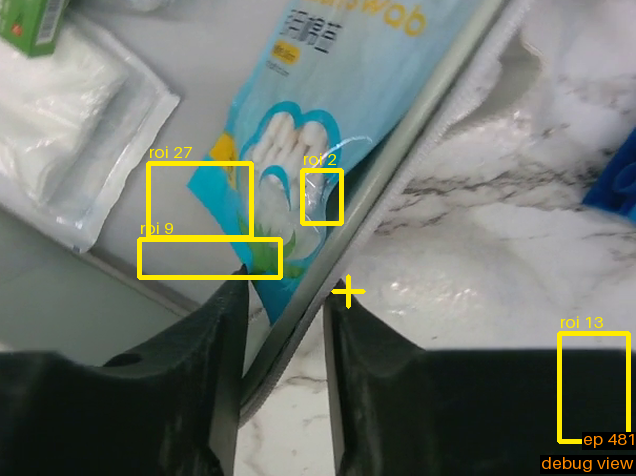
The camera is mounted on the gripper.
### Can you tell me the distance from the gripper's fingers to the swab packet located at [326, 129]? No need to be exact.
about 2 inches

